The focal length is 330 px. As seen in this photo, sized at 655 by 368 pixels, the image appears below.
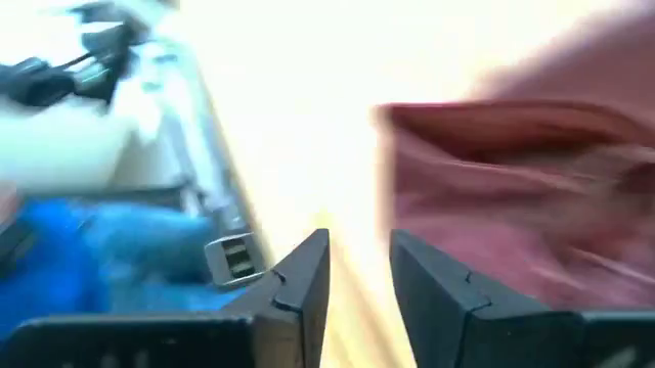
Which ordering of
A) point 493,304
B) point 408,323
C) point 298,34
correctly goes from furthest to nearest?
point 298,34
point 408,323
point 493,304

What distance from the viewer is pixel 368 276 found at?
0.249 metres

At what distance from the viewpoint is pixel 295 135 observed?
0.291 meters

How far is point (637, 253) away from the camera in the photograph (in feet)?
0.488

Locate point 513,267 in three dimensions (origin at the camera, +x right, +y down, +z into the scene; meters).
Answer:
(0.096, 0.044, 0.176)

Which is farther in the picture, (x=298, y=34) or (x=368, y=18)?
(x=298, y=34)

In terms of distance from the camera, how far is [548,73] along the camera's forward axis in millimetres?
169

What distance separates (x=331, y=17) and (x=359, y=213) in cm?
15.5

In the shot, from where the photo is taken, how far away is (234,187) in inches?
13.98

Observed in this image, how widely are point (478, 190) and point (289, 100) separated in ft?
0.596

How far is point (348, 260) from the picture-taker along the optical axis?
0.260 meters

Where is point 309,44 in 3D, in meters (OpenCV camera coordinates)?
(-0.020, -0.118, 0.275)

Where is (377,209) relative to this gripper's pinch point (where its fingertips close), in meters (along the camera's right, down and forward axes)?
(0.021, -0.002, 0.132)

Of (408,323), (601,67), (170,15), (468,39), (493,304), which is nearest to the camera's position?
(493,304)

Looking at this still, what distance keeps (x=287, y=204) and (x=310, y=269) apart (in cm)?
23.1

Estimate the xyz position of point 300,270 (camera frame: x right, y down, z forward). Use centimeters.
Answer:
(-0.8, 1.9, 7.4)

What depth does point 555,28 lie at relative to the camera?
0.547 ft

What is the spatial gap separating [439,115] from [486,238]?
0.074 metres

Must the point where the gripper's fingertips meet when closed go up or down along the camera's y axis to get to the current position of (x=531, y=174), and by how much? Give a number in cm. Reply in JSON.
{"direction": "up", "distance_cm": 2.5}

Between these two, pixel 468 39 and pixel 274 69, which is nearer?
pixel 468 39

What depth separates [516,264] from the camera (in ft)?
0.575

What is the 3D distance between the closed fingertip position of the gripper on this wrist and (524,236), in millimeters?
112

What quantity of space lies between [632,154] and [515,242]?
0.214 feet

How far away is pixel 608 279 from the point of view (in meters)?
0.155

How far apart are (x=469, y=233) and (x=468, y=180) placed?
3.1cm

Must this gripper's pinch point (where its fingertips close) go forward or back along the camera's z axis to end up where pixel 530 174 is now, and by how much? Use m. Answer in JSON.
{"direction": "forward", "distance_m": 0.061}

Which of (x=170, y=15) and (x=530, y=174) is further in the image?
(x=170, y=15)
